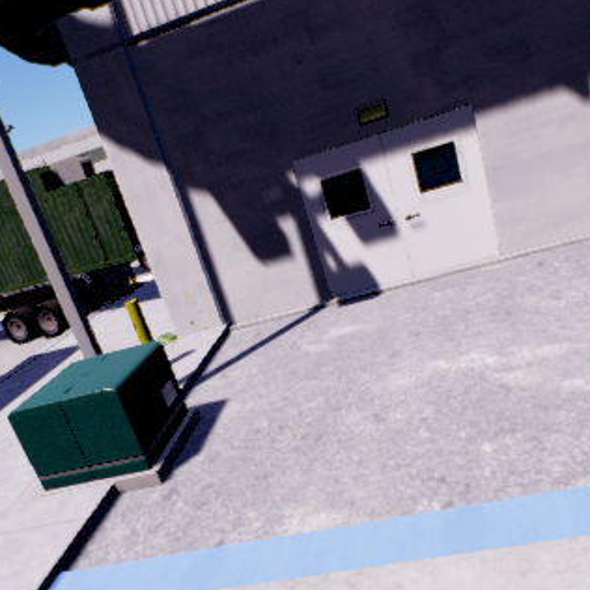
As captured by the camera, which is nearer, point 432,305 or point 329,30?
point 432,305

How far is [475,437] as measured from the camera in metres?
5.20

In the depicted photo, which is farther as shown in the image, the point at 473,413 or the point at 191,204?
the point at 191,204

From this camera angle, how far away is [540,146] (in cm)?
975

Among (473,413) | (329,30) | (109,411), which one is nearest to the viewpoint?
(473,413)

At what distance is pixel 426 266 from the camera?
10568mm

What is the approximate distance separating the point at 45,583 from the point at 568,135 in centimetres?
937

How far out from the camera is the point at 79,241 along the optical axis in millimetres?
15439

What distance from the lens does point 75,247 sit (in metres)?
15.5

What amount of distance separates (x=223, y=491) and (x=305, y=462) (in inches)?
33.0

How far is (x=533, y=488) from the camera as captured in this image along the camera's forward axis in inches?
170

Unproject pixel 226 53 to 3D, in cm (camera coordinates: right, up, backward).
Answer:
(-111, 382, -998)

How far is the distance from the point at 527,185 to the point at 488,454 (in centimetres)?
627

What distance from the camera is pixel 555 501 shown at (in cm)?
405

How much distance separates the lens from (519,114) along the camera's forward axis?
9.66 meters

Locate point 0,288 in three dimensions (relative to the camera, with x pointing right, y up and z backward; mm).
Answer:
(-8430, 115, -17070)

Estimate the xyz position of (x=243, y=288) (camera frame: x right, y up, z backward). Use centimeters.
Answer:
(-95, 7, -1103)

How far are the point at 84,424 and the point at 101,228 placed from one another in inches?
386

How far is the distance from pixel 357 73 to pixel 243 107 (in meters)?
1.91

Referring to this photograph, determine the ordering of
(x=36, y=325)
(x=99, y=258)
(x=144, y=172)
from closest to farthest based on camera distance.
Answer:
(x=144, y=172) < (x=99, y=258) < (x=36, y=325)

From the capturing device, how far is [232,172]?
34.4 ft

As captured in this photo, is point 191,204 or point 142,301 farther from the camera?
point 142,301

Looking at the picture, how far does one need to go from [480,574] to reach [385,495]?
123 centimetres
